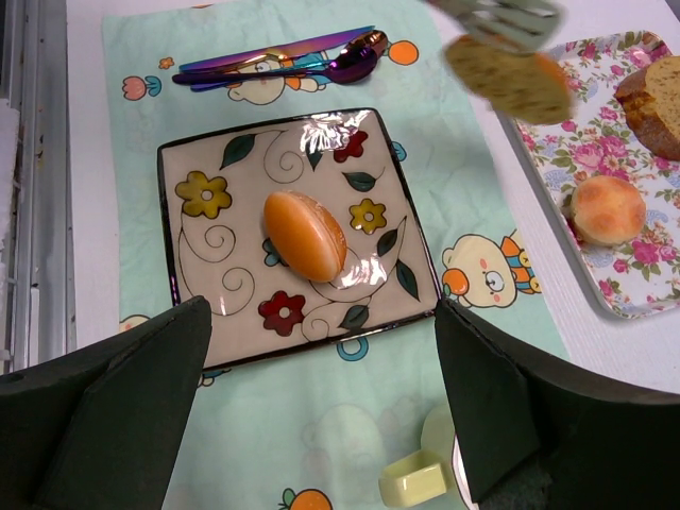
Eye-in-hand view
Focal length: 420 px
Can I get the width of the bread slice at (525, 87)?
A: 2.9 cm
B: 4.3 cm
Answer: B
